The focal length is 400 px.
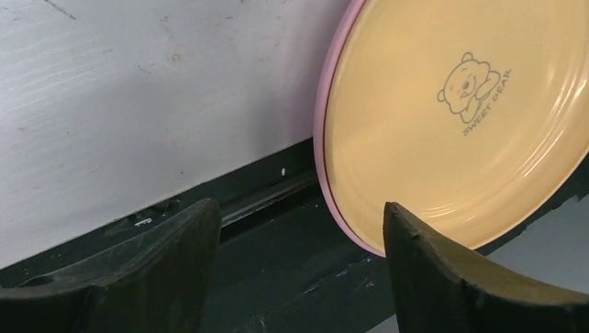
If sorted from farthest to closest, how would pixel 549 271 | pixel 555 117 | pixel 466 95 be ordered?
1. pixel 549 271
2. pixel 555 117
3. pixel 466 95

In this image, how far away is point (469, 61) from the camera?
0.700 ft

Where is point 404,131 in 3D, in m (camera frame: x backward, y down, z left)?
(-0.216, -0.019, -0.061)

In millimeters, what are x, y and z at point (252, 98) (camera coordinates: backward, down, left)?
(-184, -31, 19)

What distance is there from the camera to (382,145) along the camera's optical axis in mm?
214

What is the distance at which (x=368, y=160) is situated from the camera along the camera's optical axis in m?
0.213

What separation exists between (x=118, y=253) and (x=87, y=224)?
0.318 feet

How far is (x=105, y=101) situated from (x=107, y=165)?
2.8cm

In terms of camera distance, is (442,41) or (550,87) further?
(550,87)

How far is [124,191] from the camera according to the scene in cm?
17.7

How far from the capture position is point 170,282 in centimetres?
10.2

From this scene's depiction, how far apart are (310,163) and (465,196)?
11.2cm

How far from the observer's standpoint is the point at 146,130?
17.0cm

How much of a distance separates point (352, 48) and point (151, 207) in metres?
0.117

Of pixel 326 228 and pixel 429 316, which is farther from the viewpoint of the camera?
pixel 326 228

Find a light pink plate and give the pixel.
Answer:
(319, 121)

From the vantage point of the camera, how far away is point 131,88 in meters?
0.161

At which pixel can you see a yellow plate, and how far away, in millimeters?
(478,94), 225 millimeters

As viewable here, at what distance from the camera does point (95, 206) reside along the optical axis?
0.175 m
